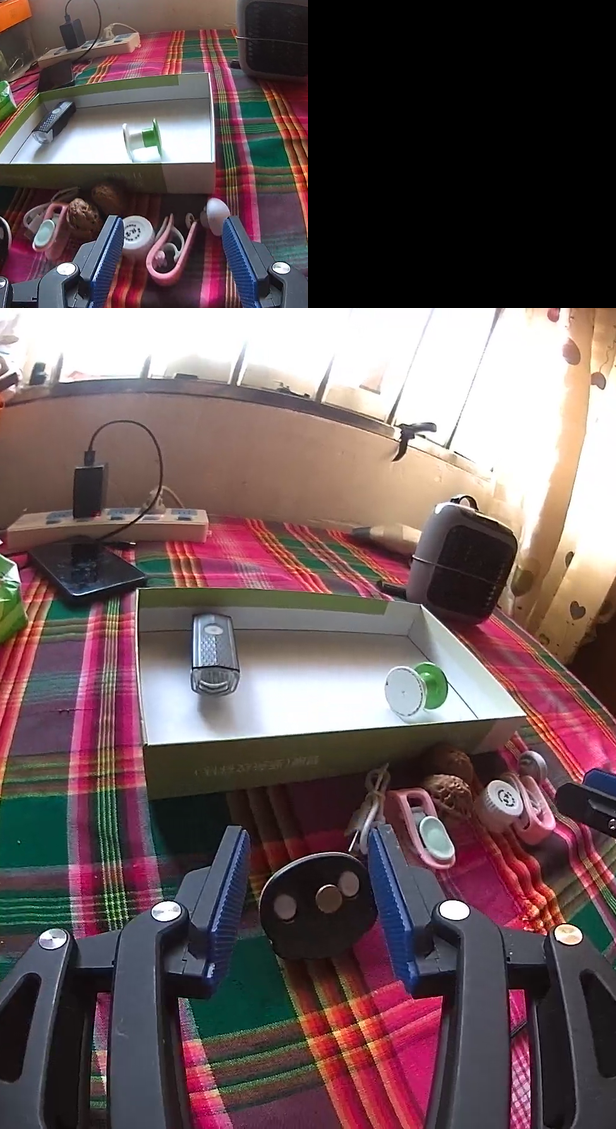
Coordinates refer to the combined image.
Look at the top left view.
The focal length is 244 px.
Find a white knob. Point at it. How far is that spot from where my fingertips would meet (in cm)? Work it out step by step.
Where the fingertips would meet: at (172, 227), depth: about 12.9 cm
White knob: at (216, 209), depth: about 15.4 cm
Ahead = object depth - fingertip depth = 15.4 - 12.9 = 2.5 cm
Right of the fingertips: about 2.9 cm
Down from the fingertips: about -0.5 cm
Straight-line distance = sqrt(ahead^2 + right^2 + down^2) = sqrt(2.5^2 + 2.9^2 + (-0.5)^2) = 3.9 cm
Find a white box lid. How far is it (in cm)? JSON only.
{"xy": [94, 172], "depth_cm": 18.5}
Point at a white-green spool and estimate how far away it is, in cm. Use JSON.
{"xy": [143, 142], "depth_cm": 22.7}
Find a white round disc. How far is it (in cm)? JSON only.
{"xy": [137, 235], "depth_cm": 15.3}
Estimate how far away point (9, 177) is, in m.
0.21
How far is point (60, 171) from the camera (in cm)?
19.2
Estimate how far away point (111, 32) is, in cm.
48.8
